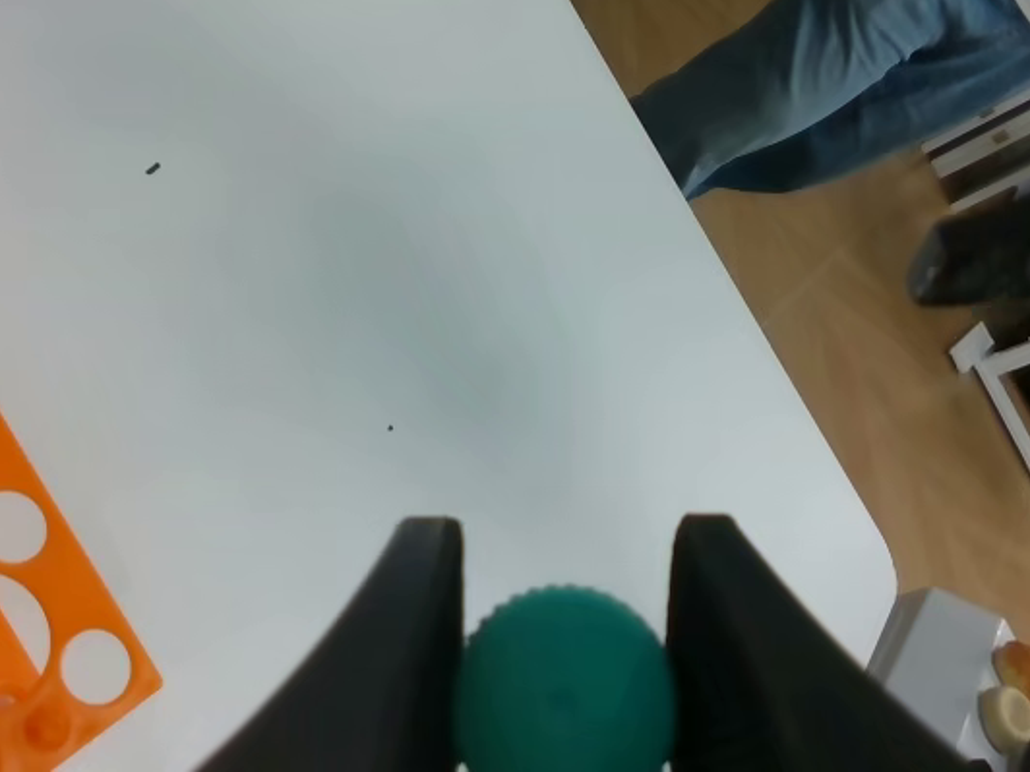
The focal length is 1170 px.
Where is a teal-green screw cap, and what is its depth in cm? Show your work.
Location: (562, 691)
Opposite edges: (457, 679), (672, 679)
Size in the image = 672 - 457 = 215 px
True size ≈ 1.8 cm
Depth = focal length * true size / size in the image = 1170 * 1.8 / 215 = 9.8 cm
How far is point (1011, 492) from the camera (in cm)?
289.5
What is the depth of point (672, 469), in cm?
50.5
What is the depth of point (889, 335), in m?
2.720
